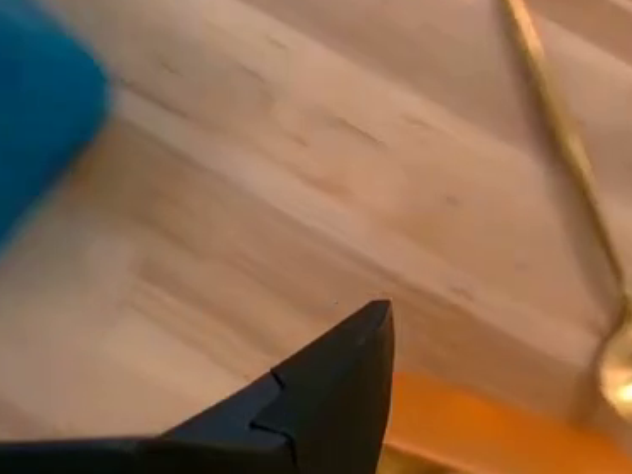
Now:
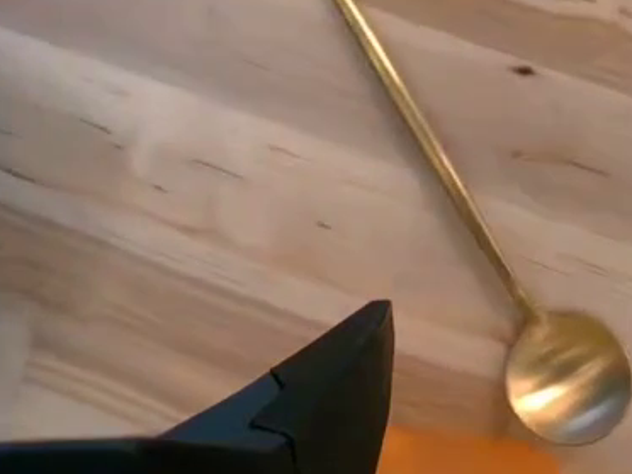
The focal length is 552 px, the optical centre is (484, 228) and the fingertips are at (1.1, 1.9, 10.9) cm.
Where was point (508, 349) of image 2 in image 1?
[602, 342]
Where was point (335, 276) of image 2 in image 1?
[449, 247]
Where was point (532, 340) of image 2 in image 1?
[626, 337]
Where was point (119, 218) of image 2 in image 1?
[253, 162]
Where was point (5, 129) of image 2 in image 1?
[165, 64]
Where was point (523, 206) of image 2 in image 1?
out of view
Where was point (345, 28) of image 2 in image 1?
[504, 24]
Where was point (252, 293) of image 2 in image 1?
[366, 252]
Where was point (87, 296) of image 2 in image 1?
[205, 232]
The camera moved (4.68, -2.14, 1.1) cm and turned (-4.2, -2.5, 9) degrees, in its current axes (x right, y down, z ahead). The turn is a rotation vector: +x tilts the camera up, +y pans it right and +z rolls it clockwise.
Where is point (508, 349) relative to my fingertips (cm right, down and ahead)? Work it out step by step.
Same point in image 1: (602, 342)
Lens distortion: small
With the camera's turn undone = (602, 342) rotated by (4.2, 2.5, -9) degrees = (639, 280)
Parallax in x = 639 - 508 = 131 px
Pixels from centre = 639 - 484 = 155 px
Depth = (focal length * move right - pixels from centre * move ahead) / parallax = (552 * 4.68 - 155 * 1.1) / 131 = (2583.36 - 170.5) / 131 = 2412.86 / 131 = 18.4 cm
Right of the camera = (x - centre x) * depth / focal length = (508 - 484) * 18.4 / 552 = 0.8 cm
Down from the camera = (y - centre y) * depth / focal length = (349 - 228) * 18.4 / 552 = 4.0 cm
From the fingertips = (right, down, depth) - fingertips = (0.8, 4.0, 18.4) - (1.1, 1.9, 10.9) = (-0.3, 2.1, 7.5) cm
Between the fingers? no
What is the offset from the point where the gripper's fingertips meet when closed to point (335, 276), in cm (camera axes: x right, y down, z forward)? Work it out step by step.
Same point in image 1: (449, 247)
Lens distortion: small
With the camera's turn undone = (449, 247) rotated by (4.2, 2.5, -9) degrees = (473, 210)
Parallax in x = 473 - 335 = 138 px
Pixels from centre = 473 - 484 = -11 px
Depth = (focal length * move right - pixels from centre * move ahead) / parallax = (552 * 4.68 - (-11) * 1.1) / 138 = (2583.36 - (-12.1)) / 138 = 2595.46 / 138 = 18.8 cm
Right of the camera = (x - centre x) * depth / focal length = (335 - 484) * 18.8 / 552 = -5.1 cm
Down from the camera = (y - centre y) * depth / focal length = (276 - 228) * 18.8 / 552 = 1.6 cm
From the fingertips = (right, down, depth) - fingertips = (-5.1, 1.6, 18.8) - (1.1, 1.9, 10.9) = (-6.2, -0.3, 7.9) cm
Between the fingers? no
